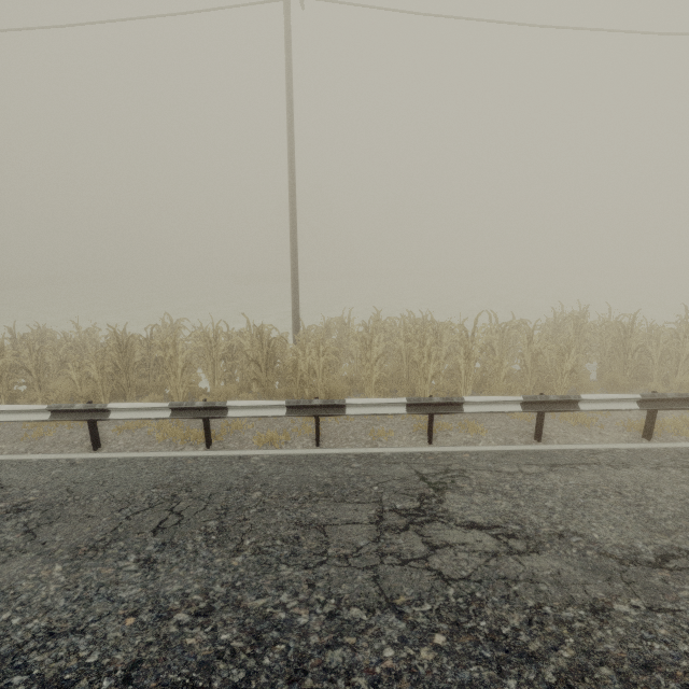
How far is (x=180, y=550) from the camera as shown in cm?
375

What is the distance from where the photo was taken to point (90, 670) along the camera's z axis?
104 inches

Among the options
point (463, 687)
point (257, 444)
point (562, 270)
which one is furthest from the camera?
point (562, 270)

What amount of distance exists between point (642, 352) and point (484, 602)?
977cm

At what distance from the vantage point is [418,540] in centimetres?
384

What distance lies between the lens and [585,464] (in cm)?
532

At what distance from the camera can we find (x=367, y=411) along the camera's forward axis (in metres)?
5.89

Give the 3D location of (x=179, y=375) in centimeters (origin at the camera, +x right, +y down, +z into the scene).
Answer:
(-382, 71, 796)

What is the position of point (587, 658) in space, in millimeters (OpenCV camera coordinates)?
(1883, 2434, 2672)

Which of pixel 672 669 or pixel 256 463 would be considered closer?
pixel 672 669

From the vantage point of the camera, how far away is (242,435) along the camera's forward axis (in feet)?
22.2

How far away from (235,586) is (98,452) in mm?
4206

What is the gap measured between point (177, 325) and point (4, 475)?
23.7ft

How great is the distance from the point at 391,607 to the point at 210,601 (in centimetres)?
166

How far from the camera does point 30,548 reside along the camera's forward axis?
382 centimetres

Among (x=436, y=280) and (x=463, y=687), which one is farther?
(x=436, y=280)

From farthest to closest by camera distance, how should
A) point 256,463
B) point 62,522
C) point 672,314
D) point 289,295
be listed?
point 289,295, point 672,314, point 256,463, point 62,522

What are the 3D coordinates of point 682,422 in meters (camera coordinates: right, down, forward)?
(6.51, 1.50, 6.64)

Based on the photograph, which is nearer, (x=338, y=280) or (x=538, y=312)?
(x=538, y=312)

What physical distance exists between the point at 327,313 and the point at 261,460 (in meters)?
21.3

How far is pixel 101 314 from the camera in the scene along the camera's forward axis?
28375mm

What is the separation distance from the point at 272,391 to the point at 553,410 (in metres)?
5.94

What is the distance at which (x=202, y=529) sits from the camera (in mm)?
4070
